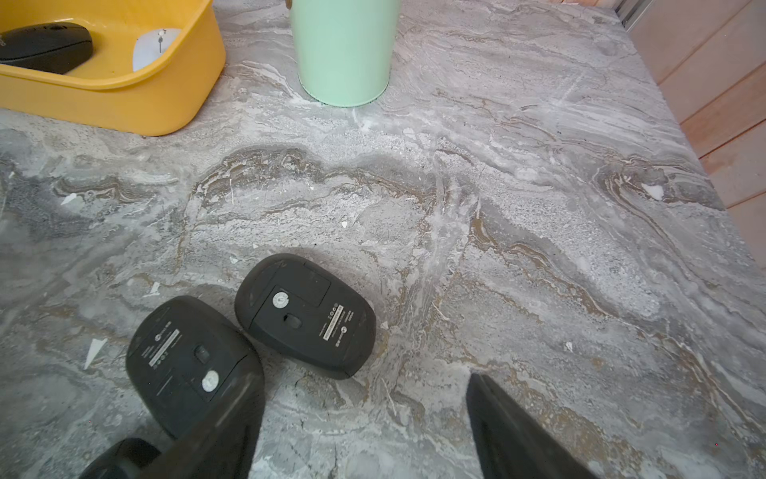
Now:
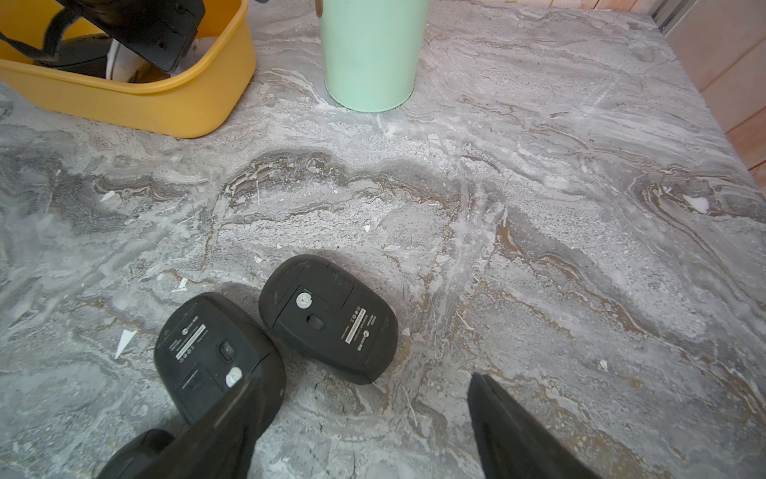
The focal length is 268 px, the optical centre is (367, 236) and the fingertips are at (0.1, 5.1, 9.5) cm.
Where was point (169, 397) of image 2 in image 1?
[143, 405]
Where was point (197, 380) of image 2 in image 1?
[172, 386]
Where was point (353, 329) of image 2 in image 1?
[331, 325]
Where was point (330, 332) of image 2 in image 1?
[308, 330]
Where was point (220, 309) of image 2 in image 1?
[194, 312]
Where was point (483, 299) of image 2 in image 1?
[458, 290]
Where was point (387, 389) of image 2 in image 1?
[367, 382]
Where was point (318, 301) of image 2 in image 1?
[295, 299]
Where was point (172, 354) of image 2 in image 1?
[145, 361]
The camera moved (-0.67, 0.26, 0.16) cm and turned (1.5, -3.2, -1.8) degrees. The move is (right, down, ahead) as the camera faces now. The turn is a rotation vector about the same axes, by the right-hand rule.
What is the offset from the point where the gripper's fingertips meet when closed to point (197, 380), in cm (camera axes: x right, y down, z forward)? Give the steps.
Match in image 1: (172, 386)
Lens distortion: small
Corrected for the turn = (172, 386) rotated by (-1.5, 3.2, 1.8) degrees = (187, 383)
Parallax in x = 187 − 197 = -10 px
Pixels from centre = 187 − 367 = -180 px
Depth = (focal length × move right − pixels from centre × move ahead) / parallax = (268 × (-0.67) − (-180) × 0.16) / (-10) = (-179.56 − (-28.8)) / (-10) = -150.76 / (-10) = 15.1 cm
Right of the camera ≈ -9.6 cm
Down from the camera ≈ 7.6 cm
Offset = (right, down, depth) − fingertips = (-9.6, 7.6, 15.1) − (0.1, 5.1, 9.5) = (-9.7, 2.5, 5.6) cm
Between the fingers? no
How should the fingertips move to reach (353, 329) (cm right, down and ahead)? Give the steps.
Match in image 1: (331, 325)
Lens distortion: small
Corrected for the turn = (331, 325) rotated by (-1.5, 3.2, 1.8) degrees = (343, 331)
Parallax in x = 343 − 353 = -10 px
Pixels from centre = 343 − 367 = -24 px
Depth = (focal length × move right − pixels from centre × move ahead) / parallax = (268 × (-0.67) − (-24) × 0.16) / (-10) = (-179.56 − (-3.84)) / (-10) = -175.72 / (-10) = 17.6 cm
Right of the camera ≈ -0.9 cm
Down from the camera ≈ 5.7 cm
Offset = (right, down, depth) − fingertips = (-0.9, 5.7, 17.6) − (0.1, 5.1, 9.5) = (-1.0, 0.6, 8.1) cm
Between the fingers? no
